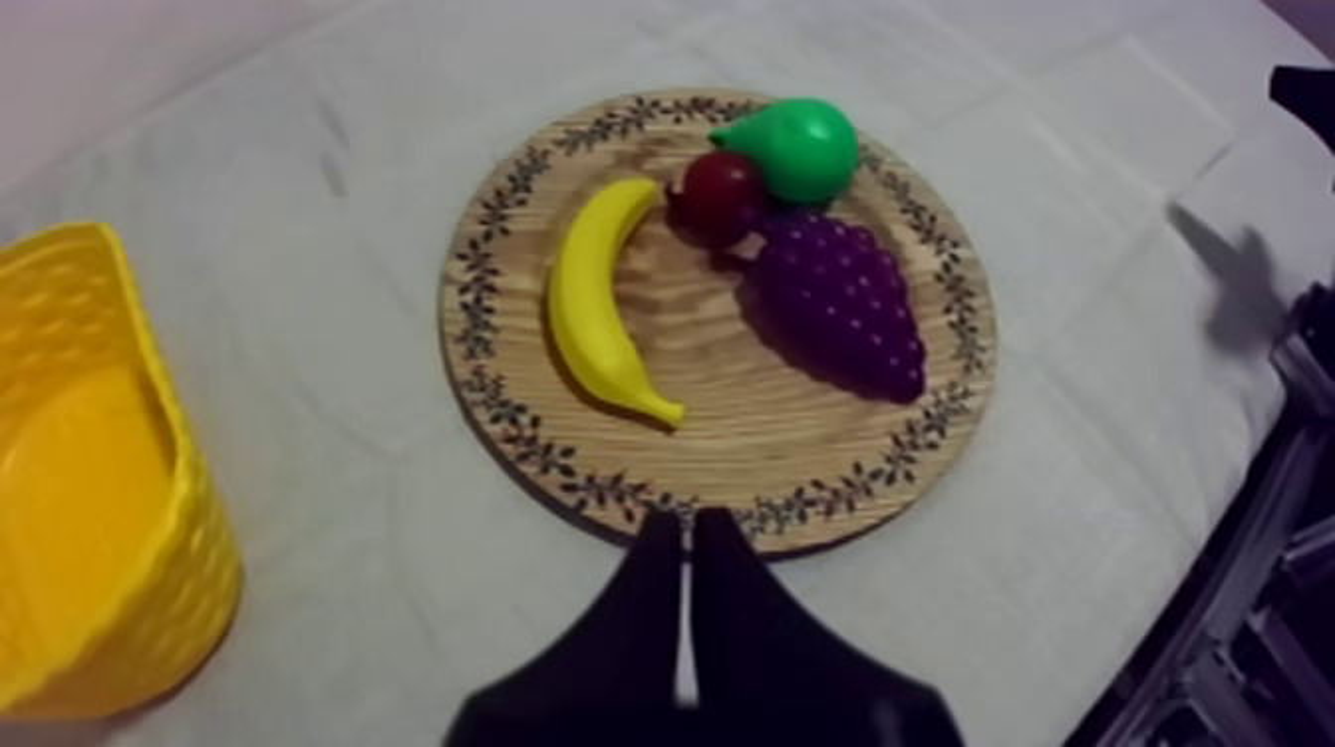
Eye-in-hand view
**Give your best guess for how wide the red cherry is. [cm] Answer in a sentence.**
The width across the red cherry works out to 4.8 centimeters.

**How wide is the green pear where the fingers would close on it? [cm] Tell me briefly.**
The green pear is approximately 6.8 centimeters in width.

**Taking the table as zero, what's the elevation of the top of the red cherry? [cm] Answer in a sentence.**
Measured up from the table, the highest point of the red cherry is at 4.8 centimeters.

